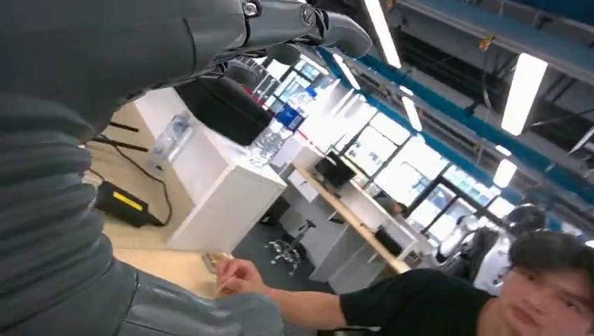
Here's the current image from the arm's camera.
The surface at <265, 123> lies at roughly 75.2 cm from the camera.
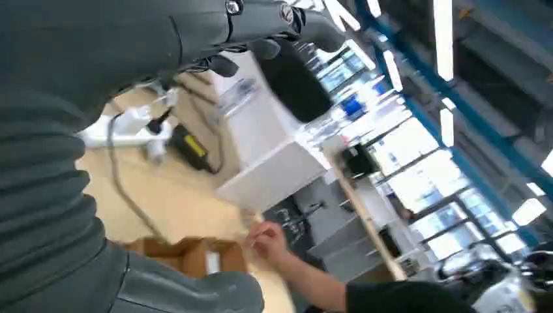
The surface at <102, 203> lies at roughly 41.6 cm from the camera.
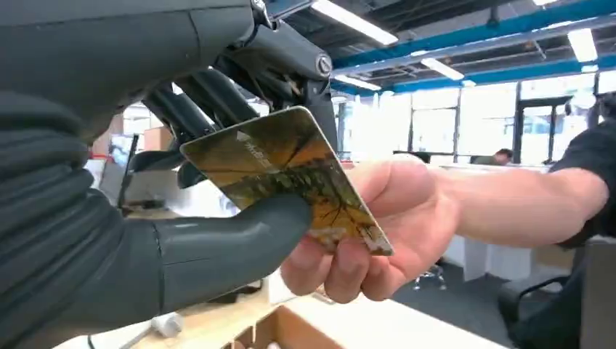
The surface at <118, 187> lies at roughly 131.6 cm from the camera.
